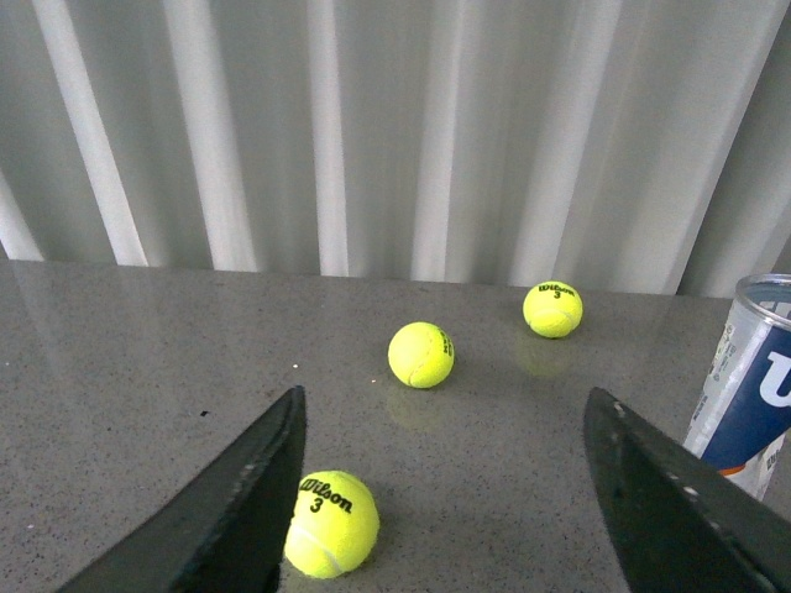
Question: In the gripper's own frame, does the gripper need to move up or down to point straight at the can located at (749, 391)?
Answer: It's down in the gripper's frame.

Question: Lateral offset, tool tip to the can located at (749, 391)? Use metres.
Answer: Around 0.196 metres right.

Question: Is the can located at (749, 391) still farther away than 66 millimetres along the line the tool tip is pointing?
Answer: Yes.

